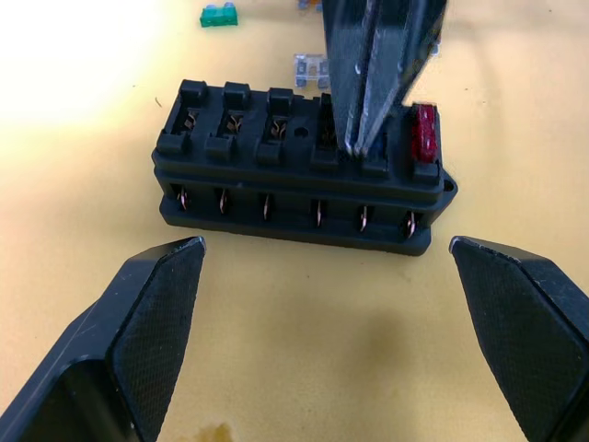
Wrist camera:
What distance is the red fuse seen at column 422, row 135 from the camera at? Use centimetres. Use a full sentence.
The distance from the camera to the red fuse seen at column 422, row 135 is 10.5 centimetres.
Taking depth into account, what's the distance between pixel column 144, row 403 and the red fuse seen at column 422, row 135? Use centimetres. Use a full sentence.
The distance separating pixel column 144, row 403 and the red fuse seen at column 422, row 135 is roughly 9.4 centimetres.
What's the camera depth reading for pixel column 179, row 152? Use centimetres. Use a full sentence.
Relative to the camera, pixel column 179, row 152 sits at a depth of 11.3 centimetres.
